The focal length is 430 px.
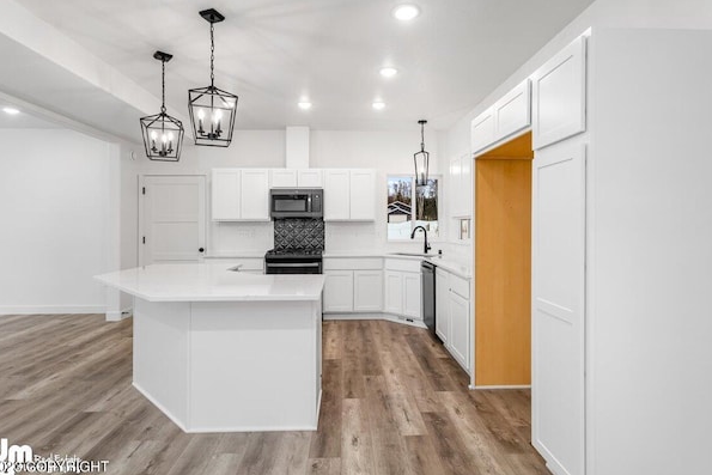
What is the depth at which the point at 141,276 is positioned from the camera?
3402 millimetres

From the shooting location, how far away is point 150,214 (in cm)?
650

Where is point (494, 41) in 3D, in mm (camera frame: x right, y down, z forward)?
(1098, -1551, 3382)

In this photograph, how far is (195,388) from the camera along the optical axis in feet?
9.13

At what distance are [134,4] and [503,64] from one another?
2.96 meters

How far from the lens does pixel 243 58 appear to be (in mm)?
3700

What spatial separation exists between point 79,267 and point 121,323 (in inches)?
49.4

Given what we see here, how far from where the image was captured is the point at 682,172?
1.84m

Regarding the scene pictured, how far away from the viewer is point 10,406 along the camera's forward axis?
3147mm

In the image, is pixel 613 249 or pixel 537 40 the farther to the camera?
pixel 537 40

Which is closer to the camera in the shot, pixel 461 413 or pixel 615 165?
pixel 615 165

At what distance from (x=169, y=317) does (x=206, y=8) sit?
2085 mm

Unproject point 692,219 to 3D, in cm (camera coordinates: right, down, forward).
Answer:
(145, -8, 184)

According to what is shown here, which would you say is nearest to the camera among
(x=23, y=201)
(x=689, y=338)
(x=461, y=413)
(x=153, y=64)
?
(x=689, y=338)

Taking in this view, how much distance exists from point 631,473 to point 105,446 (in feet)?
9.10

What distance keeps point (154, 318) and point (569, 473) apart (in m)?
2.76

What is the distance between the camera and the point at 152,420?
9.60 feet

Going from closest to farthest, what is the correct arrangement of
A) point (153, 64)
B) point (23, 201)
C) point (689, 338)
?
point (689, 338) → point (153, 64) → point (23, 201)

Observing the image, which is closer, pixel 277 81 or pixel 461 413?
pixel 461 413

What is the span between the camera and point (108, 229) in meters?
5.98

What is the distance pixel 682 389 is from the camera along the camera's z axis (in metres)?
1.84

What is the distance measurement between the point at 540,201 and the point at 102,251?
6.06 meters

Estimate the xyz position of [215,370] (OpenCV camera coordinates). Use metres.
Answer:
(-0.89, 0.85, 2.77)
